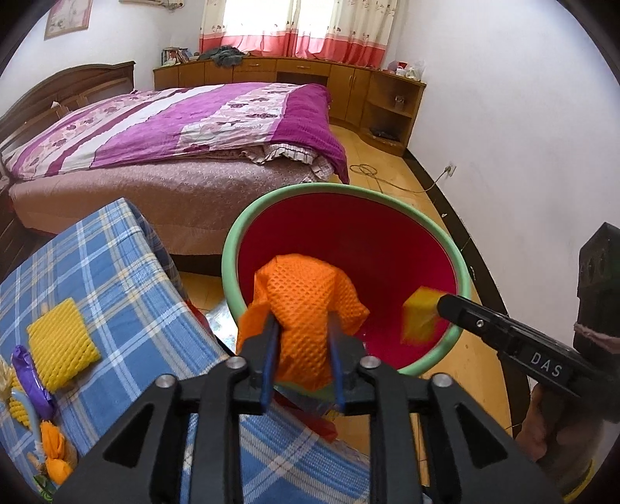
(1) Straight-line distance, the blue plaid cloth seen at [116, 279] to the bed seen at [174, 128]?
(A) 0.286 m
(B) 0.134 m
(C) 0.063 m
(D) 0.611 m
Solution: (D) 0.611 m
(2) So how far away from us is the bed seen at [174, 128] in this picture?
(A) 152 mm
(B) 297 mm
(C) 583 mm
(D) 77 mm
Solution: (C) 583 mm
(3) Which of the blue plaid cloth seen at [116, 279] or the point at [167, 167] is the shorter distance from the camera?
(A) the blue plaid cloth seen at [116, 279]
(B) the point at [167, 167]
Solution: (A) the blue plaid cloth seen at [116, 279]
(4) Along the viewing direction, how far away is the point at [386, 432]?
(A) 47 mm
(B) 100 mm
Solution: (A) 47 mm
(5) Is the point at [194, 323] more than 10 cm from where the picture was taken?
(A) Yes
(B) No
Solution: (A) Yes
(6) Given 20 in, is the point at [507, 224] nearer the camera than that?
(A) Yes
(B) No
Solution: (B) No
